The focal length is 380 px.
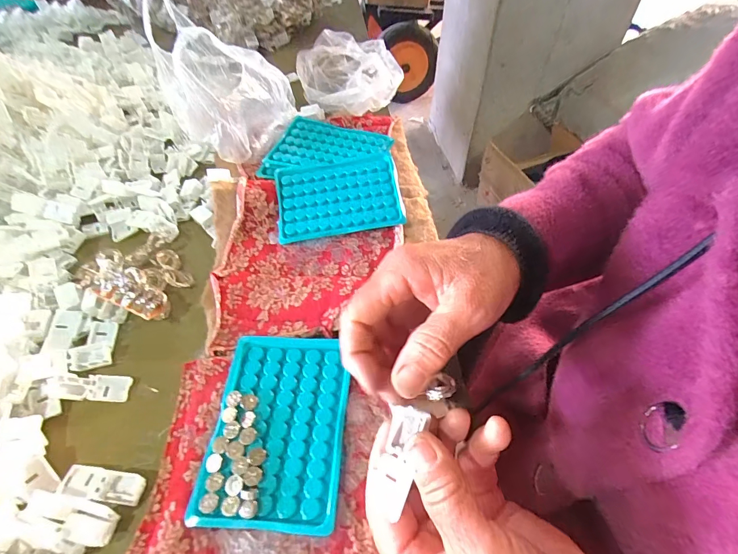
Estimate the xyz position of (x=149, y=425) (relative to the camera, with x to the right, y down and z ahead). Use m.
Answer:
(-0.166, 0.112, 0.288)

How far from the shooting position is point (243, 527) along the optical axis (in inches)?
9.25

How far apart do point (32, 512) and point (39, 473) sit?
1.24 inches

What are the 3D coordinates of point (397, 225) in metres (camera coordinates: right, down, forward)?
(0.030, -0.052, 0.381)

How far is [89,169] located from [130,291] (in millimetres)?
201

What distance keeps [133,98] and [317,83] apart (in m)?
0.26

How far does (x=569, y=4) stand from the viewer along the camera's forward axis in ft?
3.38

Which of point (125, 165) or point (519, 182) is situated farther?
point (519, 182)

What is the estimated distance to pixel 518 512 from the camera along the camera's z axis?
20.8 centimetres

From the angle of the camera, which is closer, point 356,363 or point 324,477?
point 356,363

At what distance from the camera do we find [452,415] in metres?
0.21

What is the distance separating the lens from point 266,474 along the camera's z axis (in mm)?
253

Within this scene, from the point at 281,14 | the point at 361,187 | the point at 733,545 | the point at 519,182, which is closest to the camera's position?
the point at 733,545

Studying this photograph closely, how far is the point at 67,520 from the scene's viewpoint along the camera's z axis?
23.9 centimetres

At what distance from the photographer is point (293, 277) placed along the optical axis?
1.176 feet

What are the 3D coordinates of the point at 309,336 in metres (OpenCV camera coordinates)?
(-0.051, 0.051, 0.322)

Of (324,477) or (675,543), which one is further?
(324,477)

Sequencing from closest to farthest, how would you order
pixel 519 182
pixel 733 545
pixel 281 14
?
pixel 733 545, pixel 281 14, pixel 519 182

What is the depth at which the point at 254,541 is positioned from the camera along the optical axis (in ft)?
0.76

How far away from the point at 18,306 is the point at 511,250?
1.351 ft

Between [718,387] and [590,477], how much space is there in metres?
0.12

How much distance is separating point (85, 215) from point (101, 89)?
0.21 meters

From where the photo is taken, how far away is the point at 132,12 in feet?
2.33
